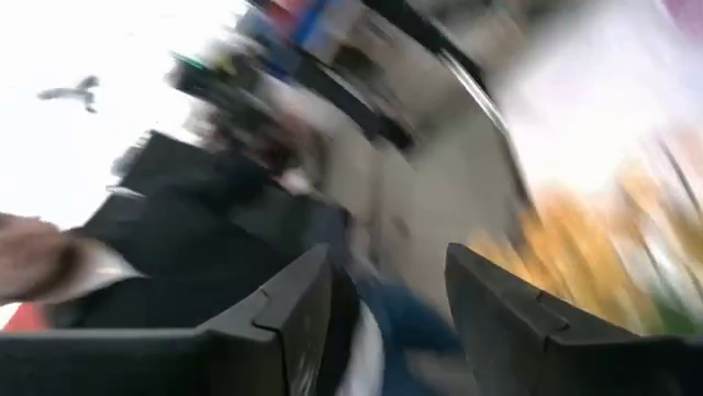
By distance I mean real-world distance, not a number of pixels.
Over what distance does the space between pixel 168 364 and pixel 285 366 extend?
0.030 meters

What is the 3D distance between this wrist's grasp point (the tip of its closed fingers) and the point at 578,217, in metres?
0.459

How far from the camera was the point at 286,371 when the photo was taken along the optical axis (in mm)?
62

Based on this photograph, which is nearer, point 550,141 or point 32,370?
point 32,370

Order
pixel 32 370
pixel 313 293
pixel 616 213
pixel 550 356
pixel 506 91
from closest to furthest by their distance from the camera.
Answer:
pixel 32 370 < pixel 550 356 < pixel 313 293 < pixel 616 213 < pixel 506 91

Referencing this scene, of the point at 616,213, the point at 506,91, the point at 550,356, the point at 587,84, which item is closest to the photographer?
the point at 550,356

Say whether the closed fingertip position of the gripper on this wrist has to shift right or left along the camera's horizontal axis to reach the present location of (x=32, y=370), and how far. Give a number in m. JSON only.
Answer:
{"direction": "left", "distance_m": 0.042}

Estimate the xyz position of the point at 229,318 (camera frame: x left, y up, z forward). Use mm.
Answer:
(22, -21, 63)

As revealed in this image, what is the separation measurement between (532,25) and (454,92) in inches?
7.86

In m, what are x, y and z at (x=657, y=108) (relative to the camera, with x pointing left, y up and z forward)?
(-0.376, 0.113, 0.437)

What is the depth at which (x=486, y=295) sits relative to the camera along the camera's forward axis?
7.7cm

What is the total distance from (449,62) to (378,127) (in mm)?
231

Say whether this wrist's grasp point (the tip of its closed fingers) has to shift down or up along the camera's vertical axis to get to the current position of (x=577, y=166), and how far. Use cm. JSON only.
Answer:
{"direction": "up", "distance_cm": 6.5}

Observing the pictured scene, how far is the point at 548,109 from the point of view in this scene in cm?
59.1

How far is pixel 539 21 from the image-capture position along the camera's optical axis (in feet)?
2.275

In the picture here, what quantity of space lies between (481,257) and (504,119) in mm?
658

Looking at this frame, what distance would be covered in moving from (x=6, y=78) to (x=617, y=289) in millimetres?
3583

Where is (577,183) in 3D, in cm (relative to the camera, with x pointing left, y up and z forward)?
(-31.0, 2.3, 49.4)

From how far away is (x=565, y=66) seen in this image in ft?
1.950

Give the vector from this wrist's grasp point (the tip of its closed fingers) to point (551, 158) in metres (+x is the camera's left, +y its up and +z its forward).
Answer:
(-0.293, 0.081, 0.437)

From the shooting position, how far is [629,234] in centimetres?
40.7

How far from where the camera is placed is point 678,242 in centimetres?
36.6

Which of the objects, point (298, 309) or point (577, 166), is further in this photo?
point (577, 166)

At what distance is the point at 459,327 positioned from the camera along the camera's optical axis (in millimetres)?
93

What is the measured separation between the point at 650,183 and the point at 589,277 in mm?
131

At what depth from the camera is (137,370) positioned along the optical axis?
1.35 inches

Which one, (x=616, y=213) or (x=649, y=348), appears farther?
(x=616, y=213)
